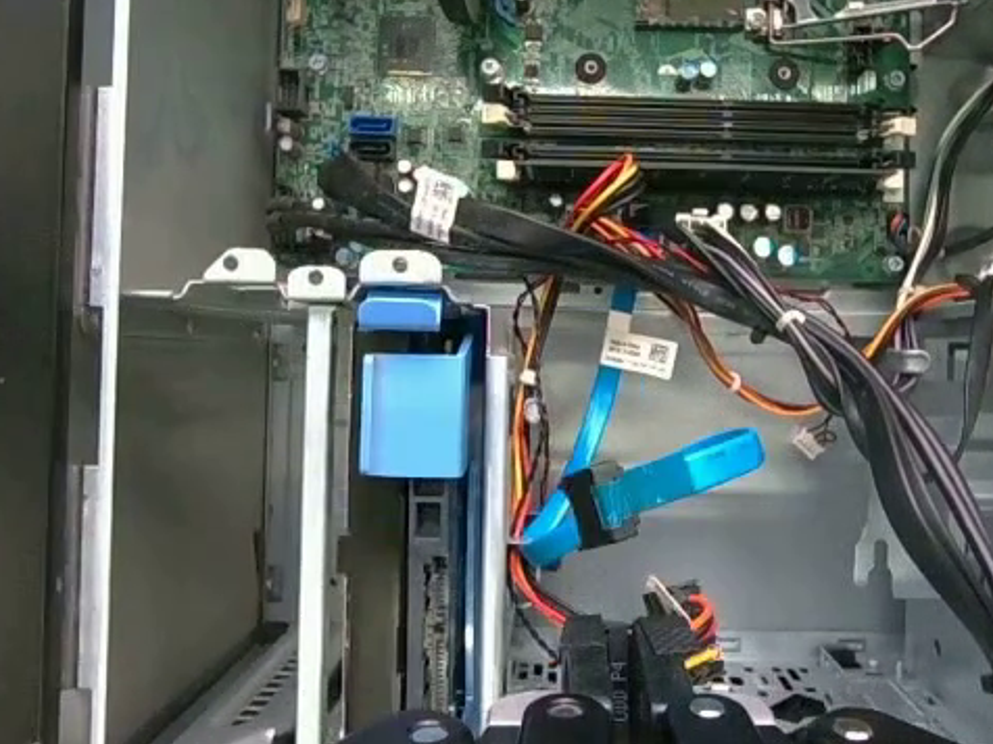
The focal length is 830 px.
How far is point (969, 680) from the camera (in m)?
0.274
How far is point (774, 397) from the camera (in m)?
0.327
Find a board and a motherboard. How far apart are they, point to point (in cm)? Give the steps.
Board: at (372, 46), depth ≈ 31.8 cm
Motherboard: at (524, 5), depth ≈ 31.5 cm
Offset across the image ≈ 6.1 cm
Depth offset = 31.8 - 31.5 = 0.3 cm
Straight-line distance = √(offset across the image² + depth offset²) = √(6.1² + 0.3²) = 6.1 cm
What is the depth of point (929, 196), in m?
0.316
